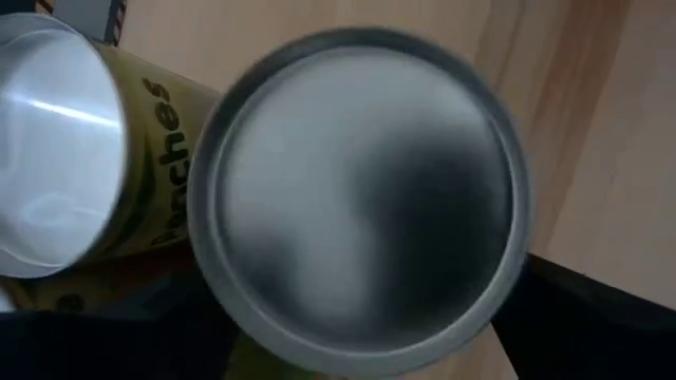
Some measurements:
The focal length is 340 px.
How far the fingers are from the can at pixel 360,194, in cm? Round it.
about 5 cm

